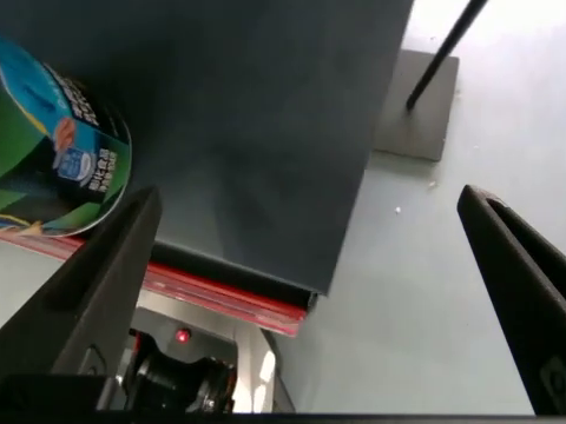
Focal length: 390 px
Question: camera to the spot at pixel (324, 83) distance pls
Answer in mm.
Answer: 175 mm

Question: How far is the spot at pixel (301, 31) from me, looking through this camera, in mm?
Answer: 179 mm

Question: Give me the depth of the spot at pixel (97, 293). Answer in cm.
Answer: 8.1 cm

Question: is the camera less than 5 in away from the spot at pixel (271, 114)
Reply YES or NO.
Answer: NO

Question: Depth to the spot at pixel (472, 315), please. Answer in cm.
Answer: 108.3 cm

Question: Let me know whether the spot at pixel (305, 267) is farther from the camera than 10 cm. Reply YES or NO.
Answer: YES

